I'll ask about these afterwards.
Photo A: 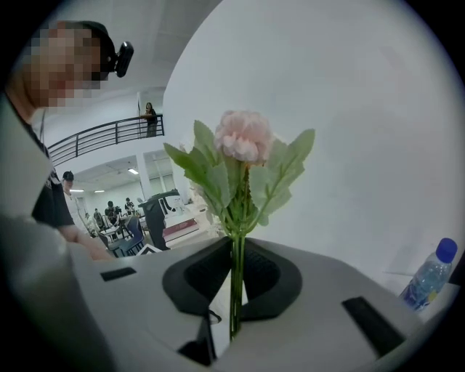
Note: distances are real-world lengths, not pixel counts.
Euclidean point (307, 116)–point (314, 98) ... 52 mm
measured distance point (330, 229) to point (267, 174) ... 334 mm
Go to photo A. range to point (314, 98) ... 204 mm
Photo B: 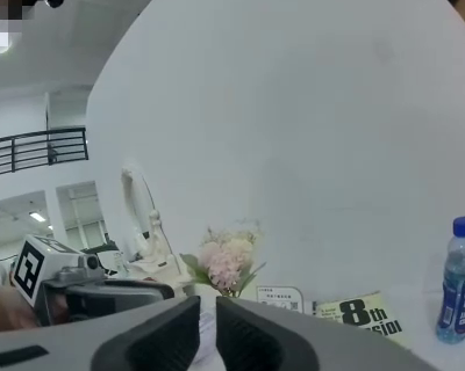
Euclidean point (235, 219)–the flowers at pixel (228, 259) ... 427 mm
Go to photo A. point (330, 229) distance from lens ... 249 mm
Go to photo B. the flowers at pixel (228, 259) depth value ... 200 mm
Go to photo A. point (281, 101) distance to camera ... 277 mm
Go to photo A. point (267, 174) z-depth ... 95 mm
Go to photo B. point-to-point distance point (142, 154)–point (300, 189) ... 1028 mm
